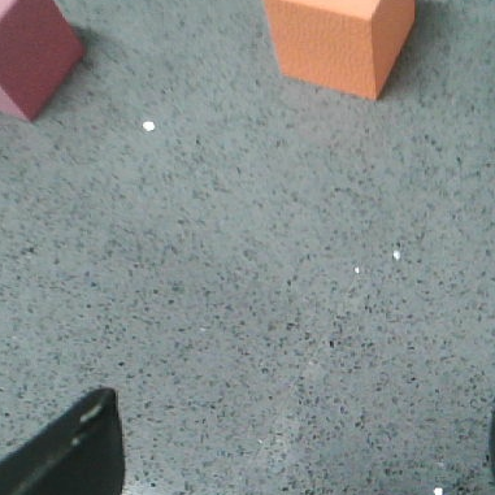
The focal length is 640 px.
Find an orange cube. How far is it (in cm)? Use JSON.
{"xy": [339, 14], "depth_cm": 31.3}
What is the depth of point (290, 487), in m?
0.277
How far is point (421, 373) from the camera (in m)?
0.291
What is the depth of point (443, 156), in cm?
33.9
